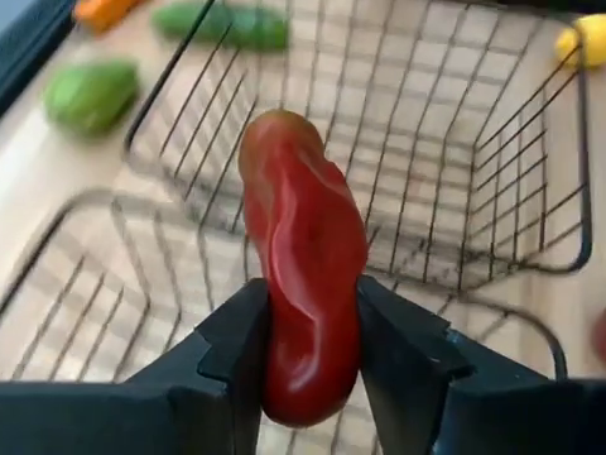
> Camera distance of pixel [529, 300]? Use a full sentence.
The depth of pixel [529, 300] is 34.9 cm.
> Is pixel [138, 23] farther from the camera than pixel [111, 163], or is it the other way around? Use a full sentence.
Of the two, pixel [138, 23] and pixel [111, 163], the farther is pixel [138, 23].
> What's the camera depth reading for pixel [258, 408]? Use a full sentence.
Pixel [258, 408] lies at roughly 8.9 cm from the camera.
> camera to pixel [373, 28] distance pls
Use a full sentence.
The depth at pixel [373, 28] is 50.2 cm.
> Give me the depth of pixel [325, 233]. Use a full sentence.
The range from the camera to pixel [325, 233] is 10.9 cm.
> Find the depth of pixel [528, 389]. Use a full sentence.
Pixel [528, 389] has a depth from the camera of 4.3 cm.
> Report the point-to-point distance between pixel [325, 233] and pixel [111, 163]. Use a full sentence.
Going straight from pixel [325, 233] to pixel [111, 163] covers 35.3 cm.
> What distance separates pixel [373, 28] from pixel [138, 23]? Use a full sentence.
Going straight from pixel [373, 28] to pixel [138, 23] covers 28.9 cm.
